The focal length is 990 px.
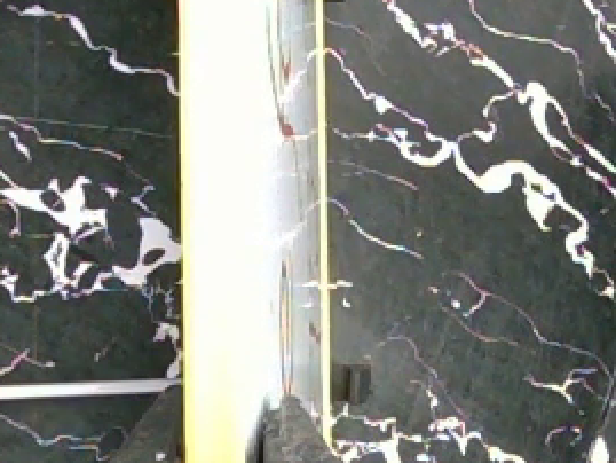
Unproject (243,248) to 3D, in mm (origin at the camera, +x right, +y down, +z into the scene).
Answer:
(-7, 2, 107)

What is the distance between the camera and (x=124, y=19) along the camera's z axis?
0.374 metres

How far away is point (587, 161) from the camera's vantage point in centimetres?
49.4

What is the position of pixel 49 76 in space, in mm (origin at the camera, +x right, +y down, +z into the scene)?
(-94, -55, 356)

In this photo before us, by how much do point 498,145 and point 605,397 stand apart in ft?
0.441

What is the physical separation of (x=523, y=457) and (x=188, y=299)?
0.376 meters

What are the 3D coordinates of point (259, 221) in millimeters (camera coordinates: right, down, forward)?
(-6, -1, 115)

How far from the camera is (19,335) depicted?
0.338 meters

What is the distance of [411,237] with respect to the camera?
1.421 ft

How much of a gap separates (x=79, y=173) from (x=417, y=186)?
0.154 meters

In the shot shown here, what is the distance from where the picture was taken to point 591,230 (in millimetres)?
492

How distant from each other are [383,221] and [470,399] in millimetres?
89

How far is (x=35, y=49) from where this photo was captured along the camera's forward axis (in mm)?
354

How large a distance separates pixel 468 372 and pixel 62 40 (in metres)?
0.223

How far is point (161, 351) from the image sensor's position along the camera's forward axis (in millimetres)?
366

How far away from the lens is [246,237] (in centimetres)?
10.8

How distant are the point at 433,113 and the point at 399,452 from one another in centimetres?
14.9

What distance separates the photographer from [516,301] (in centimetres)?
46.1
